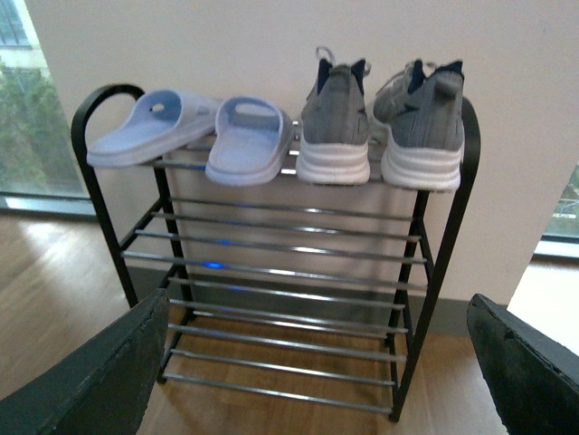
Where does the white sole located at (324, 163) sit, left or right, with respect to the gripper?

From what I can see, right.

From the fingertips, how far forward (along the gripper axis) is the white sole located at (324, 163), in inches?

Looks like 10.9 inches.

